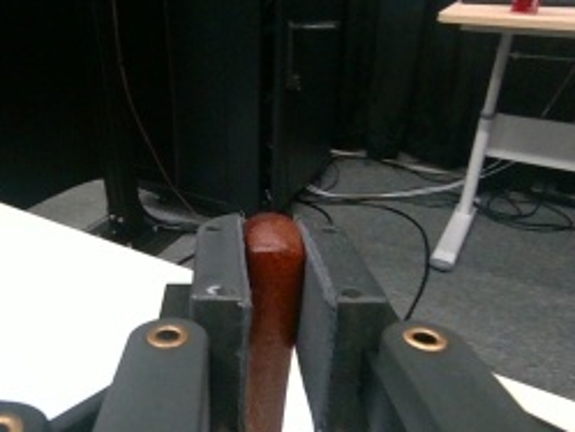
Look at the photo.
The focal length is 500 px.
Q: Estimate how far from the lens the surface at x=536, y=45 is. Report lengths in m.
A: Approximately 1.793 m.
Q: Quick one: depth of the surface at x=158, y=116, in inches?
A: The surface at x=158, y=116 sits about 60.3 in away.
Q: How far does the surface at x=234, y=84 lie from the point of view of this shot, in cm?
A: Around 143.9 cm.
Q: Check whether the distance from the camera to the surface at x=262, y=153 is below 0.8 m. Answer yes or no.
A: No.
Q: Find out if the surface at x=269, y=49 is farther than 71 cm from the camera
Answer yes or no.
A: Yes.
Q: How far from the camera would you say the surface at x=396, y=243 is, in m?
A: The camera is 1.776 m from the surface at x=396, y=243.
